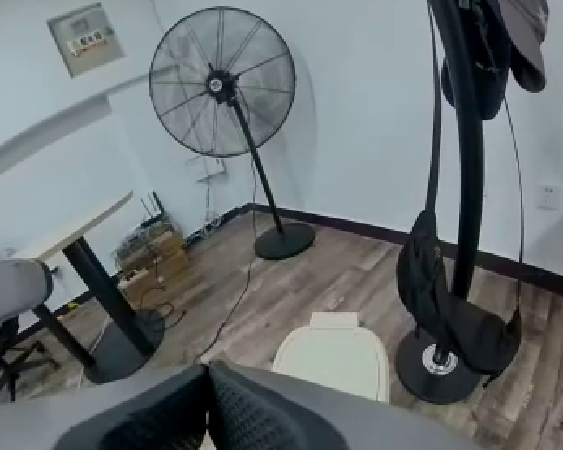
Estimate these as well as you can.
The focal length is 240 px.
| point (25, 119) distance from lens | 111.8 centimeters |
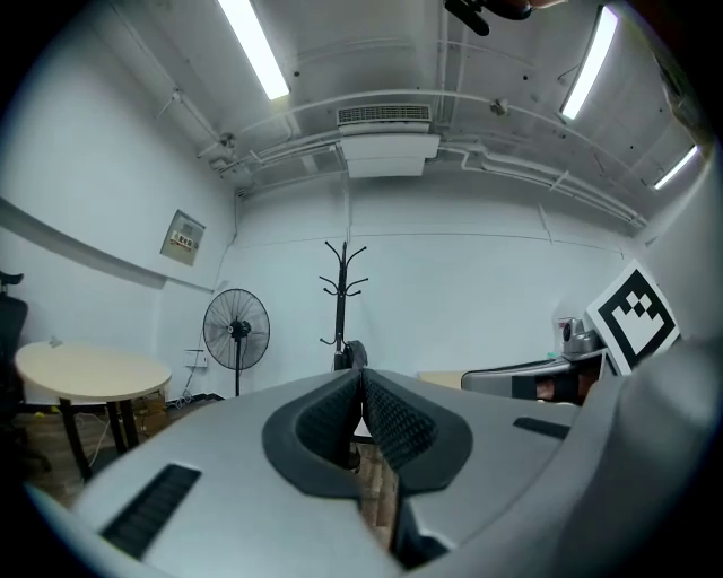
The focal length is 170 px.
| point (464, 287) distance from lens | 162.7 centimeters |
